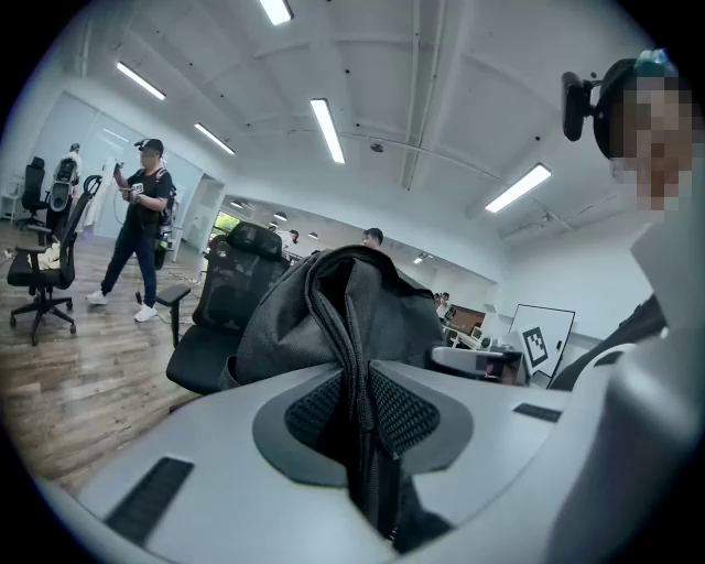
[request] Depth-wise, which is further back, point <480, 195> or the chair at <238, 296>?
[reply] point <480, 195>
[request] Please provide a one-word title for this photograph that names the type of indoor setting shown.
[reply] Workspace
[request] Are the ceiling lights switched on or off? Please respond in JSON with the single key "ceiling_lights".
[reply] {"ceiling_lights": "on"}
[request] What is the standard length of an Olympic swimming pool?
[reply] An Olympic swimming pool is 50 metres long.
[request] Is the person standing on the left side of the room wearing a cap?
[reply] Yes, the person standing on the left is wearing a dark cap.
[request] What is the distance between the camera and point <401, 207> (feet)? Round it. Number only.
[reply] 12
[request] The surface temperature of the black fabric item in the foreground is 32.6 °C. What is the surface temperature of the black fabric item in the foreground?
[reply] It is 32.6 °C.
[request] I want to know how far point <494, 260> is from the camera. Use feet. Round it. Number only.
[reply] 10
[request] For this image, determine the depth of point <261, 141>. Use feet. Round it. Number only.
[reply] 11
